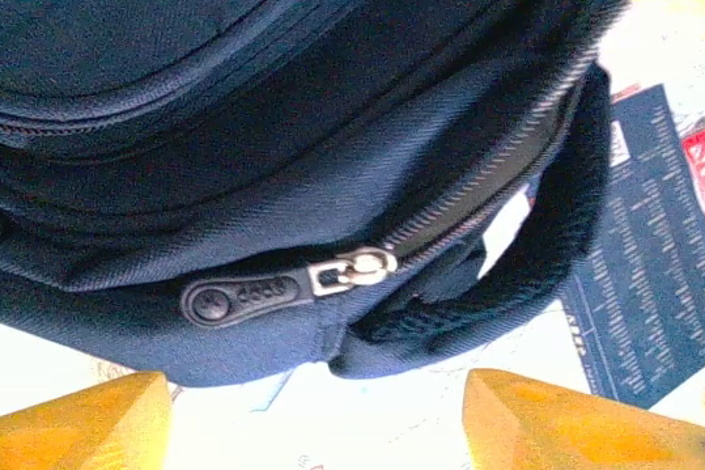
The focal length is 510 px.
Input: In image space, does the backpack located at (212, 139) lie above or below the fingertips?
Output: Above.
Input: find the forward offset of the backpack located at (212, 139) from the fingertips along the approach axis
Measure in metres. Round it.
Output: 0.05
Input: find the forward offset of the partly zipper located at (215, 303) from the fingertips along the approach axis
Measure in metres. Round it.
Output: 0.03
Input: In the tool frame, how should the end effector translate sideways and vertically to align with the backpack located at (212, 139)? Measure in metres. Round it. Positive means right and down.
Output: [-0.03, -0.03]
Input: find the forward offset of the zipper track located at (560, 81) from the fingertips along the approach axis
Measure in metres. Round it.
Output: 0.03
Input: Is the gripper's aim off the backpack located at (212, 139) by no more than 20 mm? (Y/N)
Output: N.
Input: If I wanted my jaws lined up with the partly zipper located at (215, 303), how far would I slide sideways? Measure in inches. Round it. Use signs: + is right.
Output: -1
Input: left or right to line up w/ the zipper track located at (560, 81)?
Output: right
